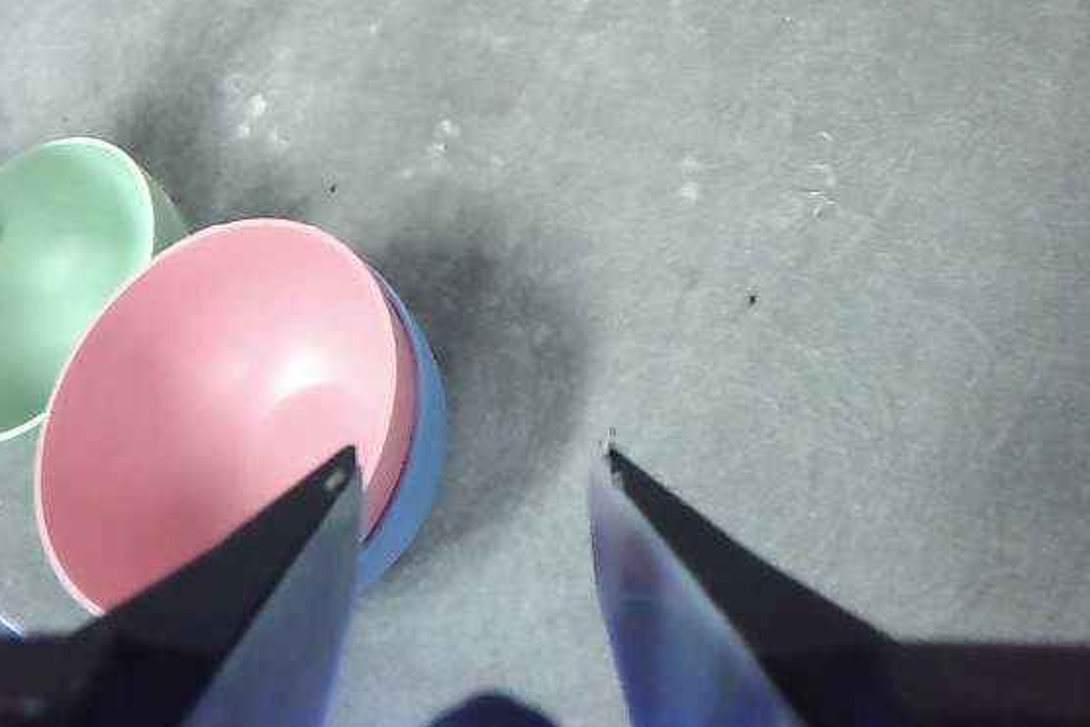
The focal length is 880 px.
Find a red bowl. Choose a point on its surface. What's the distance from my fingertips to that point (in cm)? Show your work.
Where the fingertips would meet: pixel (477, 467), depth: about 13.4 cm
Red bowl: pixel (208, 398), depth: about 38.3 cm
Forward = object depth - fingertip depth = 38.3 - 13.4 = 24.9 cm
Right of the fingertips: about -11.7 cm
Down from the fingertips: about 1.8 cm
Distance = sqrt(forward^2 + right^2 + down^2) = sqrt(24.9^2 + (-11.7)^2 + 1.8^2) = 27.6 cm
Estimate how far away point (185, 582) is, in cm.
8.9
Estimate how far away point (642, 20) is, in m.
0.411
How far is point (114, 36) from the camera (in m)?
0.561
